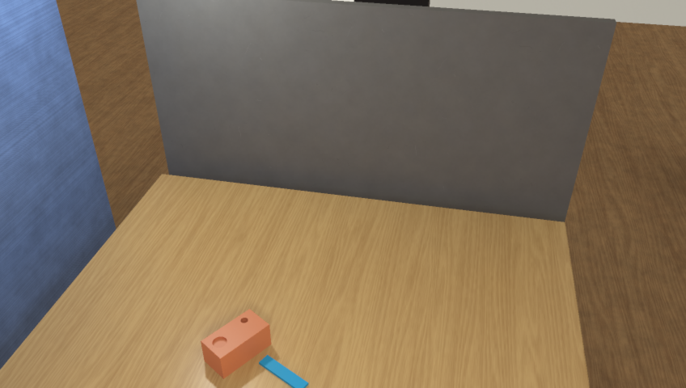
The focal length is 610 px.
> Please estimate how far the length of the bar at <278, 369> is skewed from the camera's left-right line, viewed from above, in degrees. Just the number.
39
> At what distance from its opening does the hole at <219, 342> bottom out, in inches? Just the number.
0.2
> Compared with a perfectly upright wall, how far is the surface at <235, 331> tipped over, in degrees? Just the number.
90
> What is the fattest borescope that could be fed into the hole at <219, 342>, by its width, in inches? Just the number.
0.9
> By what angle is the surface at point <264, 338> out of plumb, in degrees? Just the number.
0
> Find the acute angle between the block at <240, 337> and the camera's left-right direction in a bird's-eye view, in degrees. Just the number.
46
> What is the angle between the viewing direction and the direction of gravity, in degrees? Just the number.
55
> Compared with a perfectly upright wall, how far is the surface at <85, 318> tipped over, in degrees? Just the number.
90
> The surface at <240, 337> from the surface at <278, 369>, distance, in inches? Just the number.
3.0
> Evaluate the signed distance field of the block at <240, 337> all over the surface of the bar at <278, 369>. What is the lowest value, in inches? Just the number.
0.6
